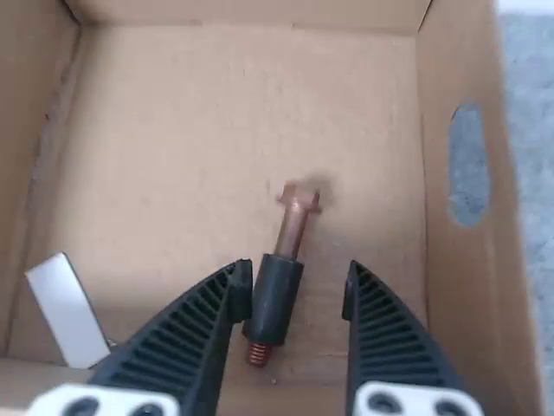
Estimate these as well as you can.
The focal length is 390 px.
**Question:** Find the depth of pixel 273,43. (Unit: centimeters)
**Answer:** About 21.6 centimeters.

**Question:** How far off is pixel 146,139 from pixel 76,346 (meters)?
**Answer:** About 0.101 meters.

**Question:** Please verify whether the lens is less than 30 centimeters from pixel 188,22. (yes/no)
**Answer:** Yes.

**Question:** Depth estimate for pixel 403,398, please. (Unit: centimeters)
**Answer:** About 7.4 centimeters.

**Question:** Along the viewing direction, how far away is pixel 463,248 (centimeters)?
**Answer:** About 15.2 centimeters.

